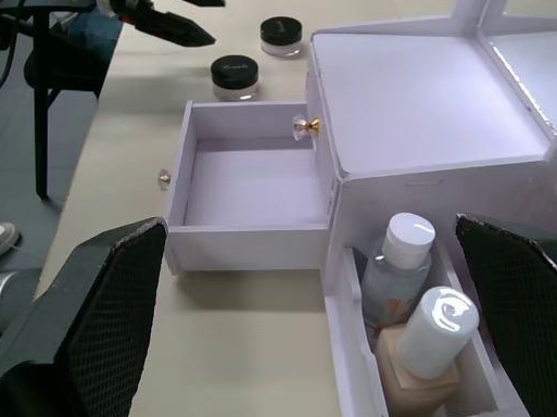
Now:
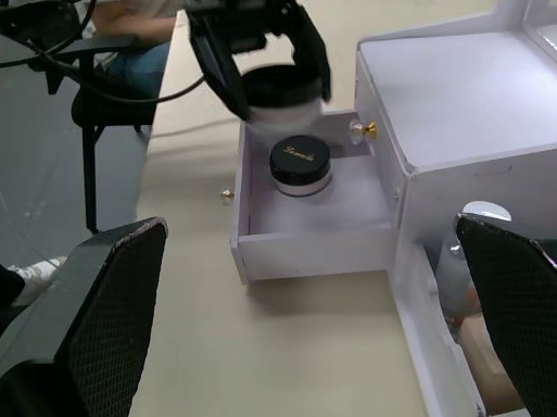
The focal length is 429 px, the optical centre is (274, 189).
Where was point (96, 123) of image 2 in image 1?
[50, 85]
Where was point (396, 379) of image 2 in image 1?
[316, 380]
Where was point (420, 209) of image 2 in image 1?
[351, 214]
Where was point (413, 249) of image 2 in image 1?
[342, 253]
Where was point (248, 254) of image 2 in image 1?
[180, 245]
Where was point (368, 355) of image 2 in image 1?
[292, 355]
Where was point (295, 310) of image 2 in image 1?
[224, 304]
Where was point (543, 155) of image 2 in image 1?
[474, 171]
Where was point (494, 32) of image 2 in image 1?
[449, 36]
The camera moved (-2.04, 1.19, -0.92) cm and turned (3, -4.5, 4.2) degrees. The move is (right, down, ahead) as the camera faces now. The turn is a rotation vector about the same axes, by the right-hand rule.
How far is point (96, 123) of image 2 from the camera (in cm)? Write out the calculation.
In image 1: (50, 85)
Lens distortion: small
Corrected for the turn = (50, 85) rotated by (-3, 4.5, -4.2) degrees = (87, 126)
Parallax in x = 87 - 96 = -9 px, too small to triangulate
Estimated depth ~ 113.3 cm
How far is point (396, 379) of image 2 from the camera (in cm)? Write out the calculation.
In image 1: (316, 380)
Lens distortion: small
Corrected for the turn = (316, 380) rotated by (-3, 4.5, -4.2) degrees = (367, 405)
Parallax in x = 367 - 396 = -29 px
Pixels from centre = 367 - 274 = 93 px
Depth = (focal length * move right - pixels from centre * move ahead) / parallax = (429 * (-2.04) - 93 * (-0.92)) / (-29) = (-875.16 - (-85.56)) / (-29) = -789.6 / (-29) = 27.2 cm
